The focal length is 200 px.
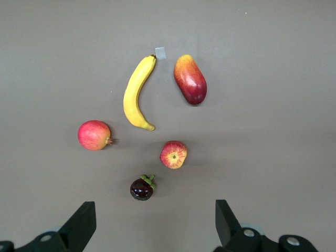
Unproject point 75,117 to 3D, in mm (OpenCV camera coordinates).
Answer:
(-257, -30, 552)

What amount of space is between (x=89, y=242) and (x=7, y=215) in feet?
0.852

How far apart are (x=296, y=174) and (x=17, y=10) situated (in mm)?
849

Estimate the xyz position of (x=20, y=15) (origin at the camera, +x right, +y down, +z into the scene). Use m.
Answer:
(-0.377, -0.287, 0.512)

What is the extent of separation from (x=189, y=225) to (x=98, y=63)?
0.520 m

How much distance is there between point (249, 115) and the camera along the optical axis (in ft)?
1.748

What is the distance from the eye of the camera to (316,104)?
20.50 inches

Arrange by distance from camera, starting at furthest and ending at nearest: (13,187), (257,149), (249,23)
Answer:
(13,187), (257,149), (249,23)

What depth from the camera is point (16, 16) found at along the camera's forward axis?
513mm

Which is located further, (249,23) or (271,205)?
(271,205)

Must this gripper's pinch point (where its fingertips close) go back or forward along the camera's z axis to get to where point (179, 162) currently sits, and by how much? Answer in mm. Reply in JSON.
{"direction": "forward", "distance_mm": 334}

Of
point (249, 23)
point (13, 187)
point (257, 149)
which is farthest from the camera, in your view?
point (13, 187)

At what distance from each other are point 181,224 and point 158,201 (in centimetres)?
9.9

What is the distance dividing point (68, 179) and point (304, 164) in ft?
2.176

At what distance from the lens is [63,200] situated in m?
0.600

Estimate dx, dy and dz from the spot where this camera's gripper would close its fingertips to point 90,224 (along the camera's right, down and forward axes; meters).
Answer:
(-0.045, 0.004, -0.024)

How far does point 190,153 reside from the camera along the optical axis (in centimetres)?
55.7

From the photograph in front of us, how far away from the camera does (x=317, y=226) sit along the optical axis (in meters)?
0.581

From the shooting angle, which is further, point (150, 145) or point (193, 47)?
point (150, 145)

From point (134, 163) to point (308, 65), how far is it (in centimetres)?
51.6

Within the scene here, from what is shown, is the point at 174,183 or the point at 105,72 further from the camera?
the point at 174,183

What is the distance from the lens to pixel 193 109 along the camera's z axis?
536 mm

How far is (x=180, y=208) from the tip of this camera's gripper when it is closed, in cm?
45.9

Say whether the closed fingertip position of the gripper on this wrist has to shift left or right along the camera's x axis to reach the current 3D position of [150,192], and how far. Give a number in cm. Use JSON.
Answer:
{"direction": "left", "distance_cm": 3.9}

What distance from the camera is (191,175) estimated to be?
56.8 centimetres

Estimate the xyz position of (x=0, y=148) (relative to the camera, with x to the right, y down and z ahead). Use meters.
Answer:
(-0.486, 0.059, 0.578)

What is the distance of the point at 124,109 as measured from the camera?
514 millimetres
